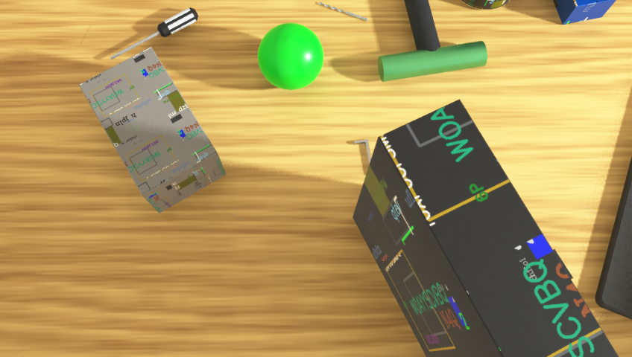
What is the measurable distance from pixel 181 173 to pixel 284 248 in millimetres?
124

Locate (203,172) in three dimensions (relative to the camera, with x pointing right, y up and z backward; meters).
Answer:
(-0.105, 0.006, -0.564)

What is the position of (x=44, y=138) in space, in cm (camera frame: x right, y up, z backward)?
(-27.7, 4.1, -61.3)

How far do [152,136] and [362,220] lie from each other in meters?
0.206

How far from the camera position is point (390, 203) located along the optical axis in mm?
431

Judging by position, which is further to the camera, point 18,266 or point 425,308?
point 18,266

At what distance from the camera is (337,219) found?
593mm

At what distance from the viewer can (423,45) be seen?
62.6 cm

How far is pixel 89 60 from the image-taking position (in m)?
0.640

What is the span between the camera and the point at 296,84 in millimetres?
595

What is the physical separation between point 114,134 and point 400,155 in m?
0.288

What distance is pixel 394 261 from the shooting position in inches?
19.75

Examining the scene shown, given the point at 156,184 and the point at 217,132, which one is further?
the point at 217,132

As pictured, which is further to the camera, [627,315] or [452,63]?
[452,63]

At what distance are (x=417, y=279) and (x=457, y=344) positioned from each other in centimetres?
5.5

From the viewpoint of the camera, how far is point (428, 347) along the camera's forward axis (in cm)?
52.9

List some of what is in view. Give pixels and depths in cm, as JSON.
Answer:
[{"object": "hex key", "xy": [367, 148], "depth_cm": 61.2}, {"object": "hammer", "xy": [429, 50], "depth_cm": 62.2}]

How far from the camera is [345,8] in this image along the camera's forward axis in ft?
2.180
